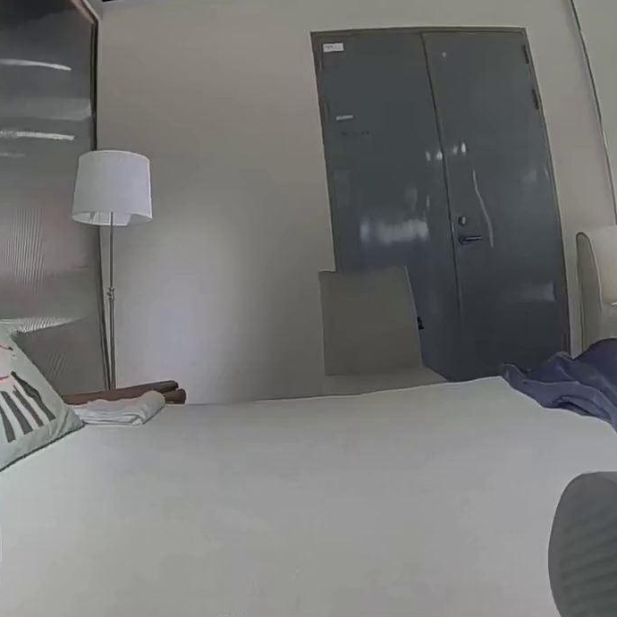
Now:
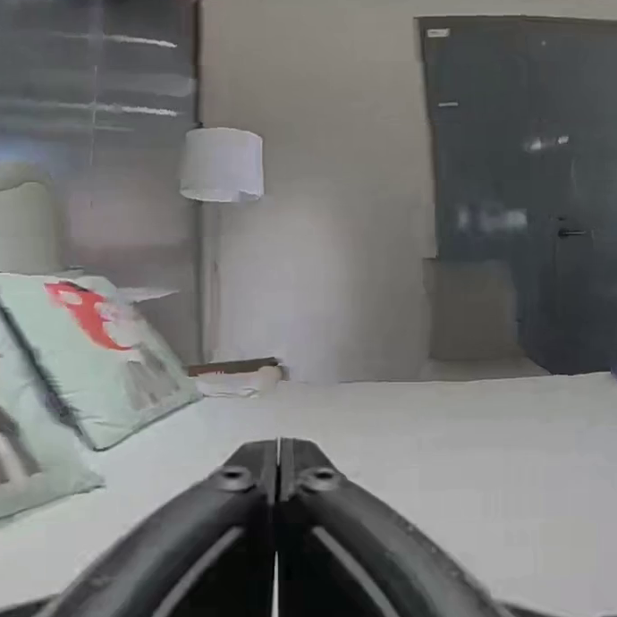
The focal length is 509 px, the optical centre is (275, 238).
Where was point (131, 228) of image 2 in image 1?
[24, 255]
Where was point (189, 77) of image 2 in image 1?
[86, 100]
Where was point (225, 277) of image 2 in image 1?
[127, 301]
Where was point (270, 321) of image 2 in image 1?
[168, 344]
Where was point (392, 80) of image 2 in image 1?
[287, 96]
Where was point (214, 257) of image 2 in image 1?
[111, 281]
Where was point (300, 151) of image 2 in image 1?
[196, 170]
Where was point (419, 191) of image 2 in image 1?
[318, 206]
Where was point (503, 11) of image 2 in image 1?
[400, 23]
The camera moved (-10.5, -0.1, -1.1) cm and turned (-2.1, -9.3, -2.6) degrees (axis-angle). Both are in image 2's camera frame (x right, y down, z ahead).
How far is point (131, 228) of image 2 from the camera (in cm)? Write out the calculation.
Match in image 1: (24, 255)
Lens distortion: too large to triangulate
Depth by eye: about 219.1 cm
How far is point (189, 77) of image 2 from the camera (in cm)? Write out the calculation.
Match in image 1: (86, 100)
Lens distortion: too large to triangulate
Depth by eye: about 302.6 cm
